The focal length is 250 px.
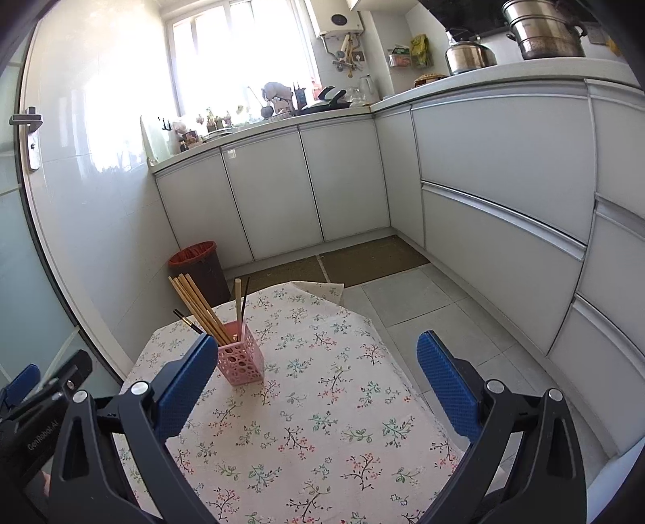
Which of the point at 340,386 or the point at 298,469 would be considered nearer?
the point at 298,469

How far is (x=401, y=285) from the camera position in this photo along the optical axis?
1025mm

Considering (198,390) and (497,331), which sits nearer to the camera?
(198,390)

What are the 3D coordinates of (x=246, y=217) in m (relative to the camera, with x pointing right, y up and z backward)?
(-0.377, 0.257, -1.248)

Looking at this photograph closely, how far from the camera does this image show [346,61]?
1.32 meters

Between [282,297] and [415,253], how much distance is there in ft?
2.81

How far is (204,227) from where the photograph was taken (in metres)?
1.23

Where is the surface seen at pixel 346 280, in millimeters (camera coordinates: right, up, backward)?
(129, -66, -1151)

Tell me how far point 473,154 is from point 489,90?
21.3 cm

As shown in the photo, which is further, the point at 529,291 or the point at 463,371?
the point at 529,291

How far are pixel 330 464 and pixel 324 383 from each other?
0.15m

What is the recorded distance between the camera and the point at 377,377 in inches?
14.77

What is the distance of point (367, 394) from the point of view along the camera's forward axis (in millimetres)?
352

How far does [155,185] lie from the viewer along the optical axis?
3.490 feet

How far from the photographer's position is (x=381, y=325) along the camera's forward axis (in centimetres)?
84.8

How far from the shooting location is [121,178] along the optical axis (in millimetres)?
758

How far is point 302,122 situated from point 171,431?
49.92 inches

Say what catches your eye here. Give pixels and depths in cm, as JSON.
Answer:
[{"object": "chopsticks", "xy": [198, 306], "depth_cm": 42.1}]
